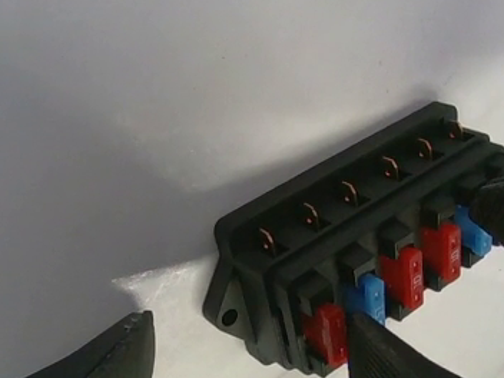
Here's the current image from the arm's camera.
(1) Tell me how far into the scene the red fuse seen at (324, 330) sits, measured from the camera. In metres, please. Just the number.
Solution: 0.140
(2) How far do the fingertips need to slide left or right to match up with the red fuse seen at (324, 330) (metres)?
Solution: right by 0.025
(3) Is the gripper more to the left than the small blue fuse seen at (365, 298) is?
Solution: yes
